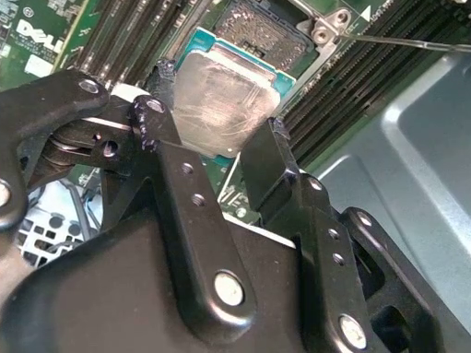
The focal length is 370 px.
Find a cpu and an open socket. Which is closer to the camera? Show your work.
Cpu: pixel (220, 96), depth: about 14.2 cm
Open socket: pixel (266, 26), depth: about 19.0 cm
Depths: 14.2 < 19.0
Closer: cpu
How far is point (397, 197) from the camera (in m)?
0.189
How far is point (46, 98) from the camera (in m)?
0.088
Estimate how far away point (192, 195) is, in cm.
7.7
